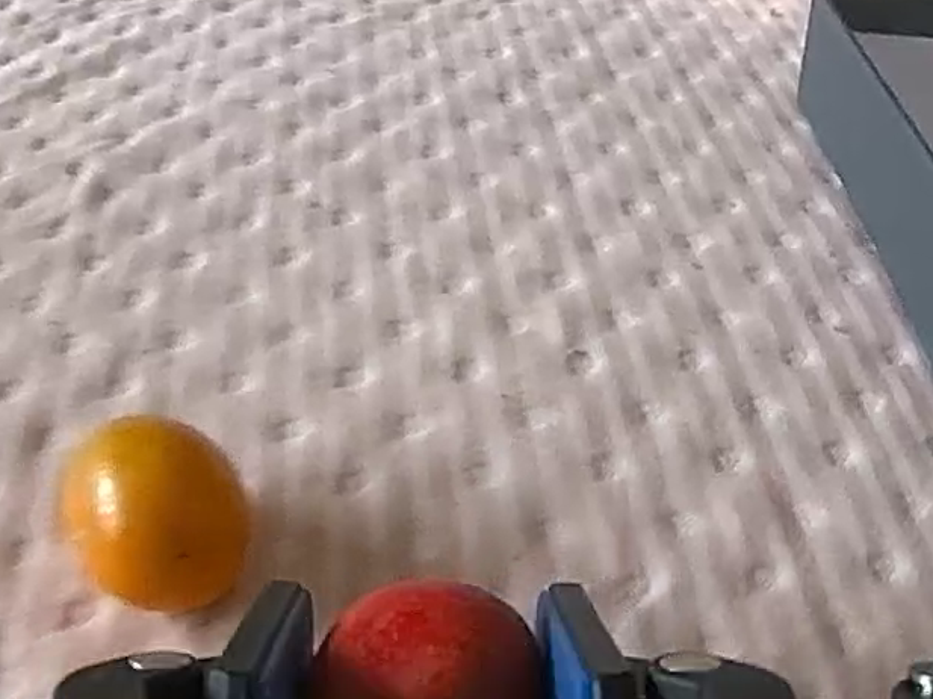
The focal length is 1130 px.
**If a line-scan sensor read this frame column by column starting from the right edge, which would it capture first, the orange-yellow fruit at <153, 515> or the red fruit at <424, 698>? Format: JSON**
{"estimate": "the red fruit"}

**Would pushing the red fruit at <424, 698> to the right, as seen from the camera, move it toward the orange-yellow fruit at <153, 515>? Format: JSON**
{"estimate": "no"}

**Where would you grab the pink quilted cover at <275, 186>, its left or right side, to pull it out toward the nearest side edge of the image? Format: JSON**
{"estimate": "left"}

